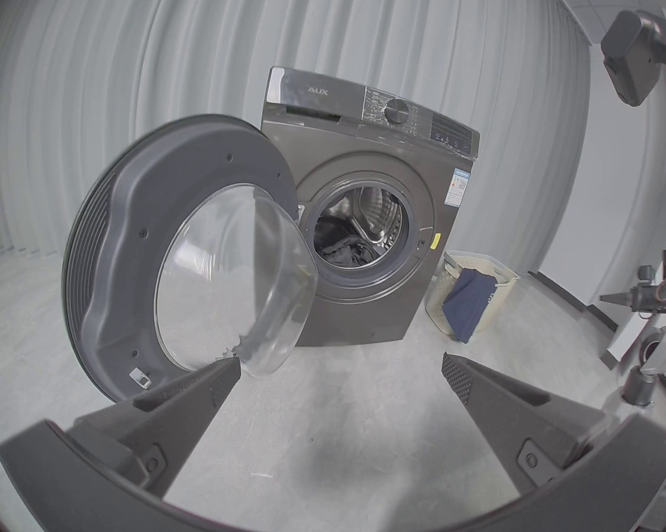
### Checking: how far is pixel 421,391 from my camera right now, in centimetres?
68.8 cm

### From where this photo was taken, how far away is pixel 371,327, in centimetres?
78.6 cm

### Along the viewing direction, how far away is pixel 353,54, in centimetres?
69.7 cm

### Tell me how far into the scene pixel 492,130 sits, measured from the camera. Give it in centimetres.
98.1 cm

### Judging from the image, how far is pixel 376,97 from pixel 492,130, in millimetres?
1162 mm

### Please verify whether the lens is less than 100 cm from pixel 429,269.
yep

